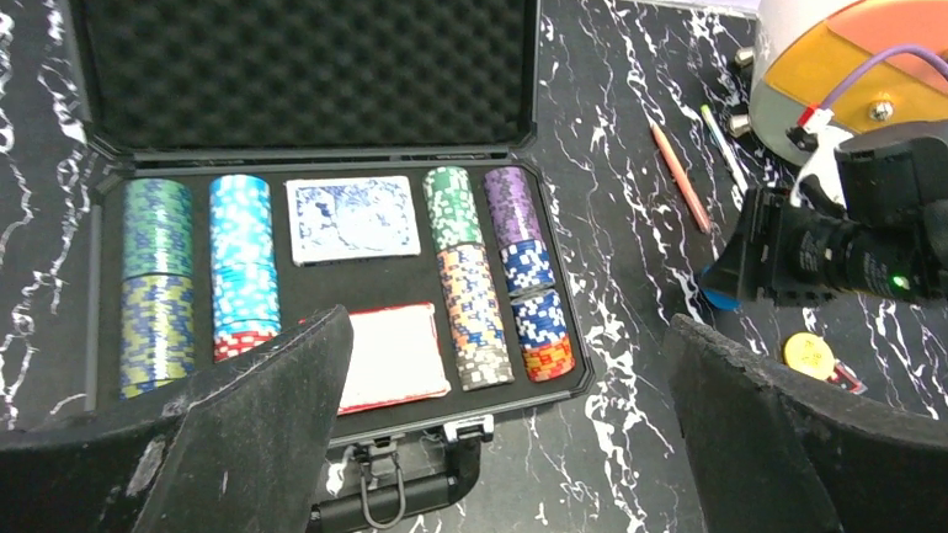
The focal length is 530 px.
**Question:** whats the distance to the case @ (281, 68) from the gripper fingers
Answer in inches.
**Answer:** 13.6

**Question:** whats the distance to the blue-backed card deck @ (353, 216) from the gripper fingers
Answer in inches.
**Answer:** 10.9

